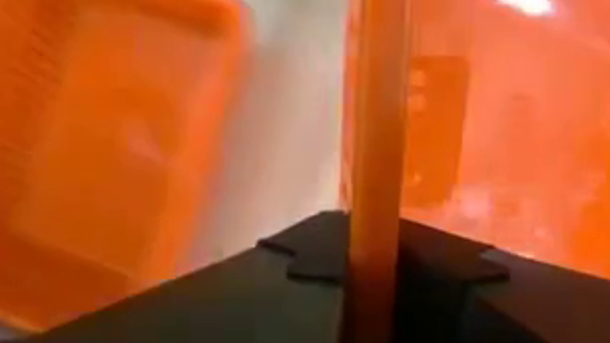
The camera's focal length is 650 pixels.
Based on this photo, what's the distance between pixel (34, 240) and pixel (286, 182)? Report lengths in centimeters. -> 12.5 centimeters
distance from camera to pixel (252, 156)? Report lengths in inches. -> 12.1 inches
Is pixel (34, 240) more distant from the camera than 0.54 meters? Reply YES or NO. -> NO
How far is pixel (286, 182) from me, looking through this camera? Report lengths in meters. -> 0.305 meters
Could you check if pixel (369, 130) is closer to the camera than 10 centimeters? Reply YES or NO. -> YES
